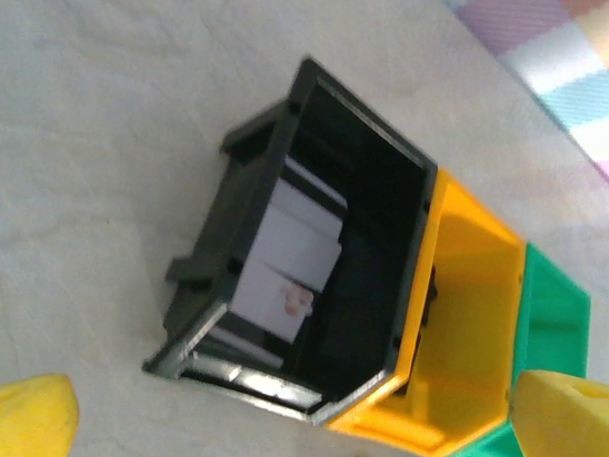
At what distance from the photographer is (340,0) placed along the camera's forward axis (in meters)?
0.374

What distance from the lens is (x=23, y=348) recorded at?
0.206 metres

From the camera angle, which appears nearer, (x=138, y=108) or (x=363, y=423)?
(x=138, y=108)

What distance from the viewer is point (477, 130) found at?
0.480 metres

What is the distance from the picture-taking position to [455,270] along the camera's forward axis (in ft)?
1.234

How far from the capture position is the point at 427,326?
0.377 meters

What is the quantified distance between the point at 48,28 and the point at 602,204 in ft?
2.434

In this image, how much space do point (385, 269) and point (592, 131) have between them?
1.693 feet

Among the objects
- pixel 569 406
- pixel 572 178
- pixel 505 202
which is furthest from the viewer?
pixel 572 178

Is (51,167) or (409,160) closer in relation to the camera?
(51,167)

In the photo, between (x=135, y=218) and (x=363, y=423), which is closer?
(x=135, y=218)

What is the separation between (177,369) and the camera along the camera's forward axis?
21.1cm

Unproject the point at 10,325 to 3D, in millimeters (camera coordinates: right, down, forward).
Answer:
(-142, 47, 204)

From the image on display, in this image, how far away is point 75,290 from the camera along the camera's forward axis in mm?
222

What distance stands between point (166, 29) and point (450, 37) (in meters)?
0.325

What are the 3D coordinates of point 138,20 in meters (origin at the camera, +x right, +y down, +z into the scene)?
(-0.101, -0.127, 0.261)

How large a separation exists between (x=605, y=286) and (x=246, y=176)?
2.043ft

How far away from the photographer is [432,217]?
0.285 meters

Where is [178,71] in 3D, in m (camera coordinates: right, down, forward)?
(-0.080, -0.099, 0.273)

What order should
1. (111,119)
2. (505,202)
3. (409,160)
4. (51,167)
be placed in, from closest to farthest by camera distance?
(51,167), (111,119), (409,160), (505,202)

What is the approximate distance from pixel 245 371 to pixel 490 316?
20.9 cm

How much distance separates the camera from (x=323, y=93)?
0.242 metres

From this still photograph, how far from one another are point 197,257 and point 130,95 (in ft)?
0.354
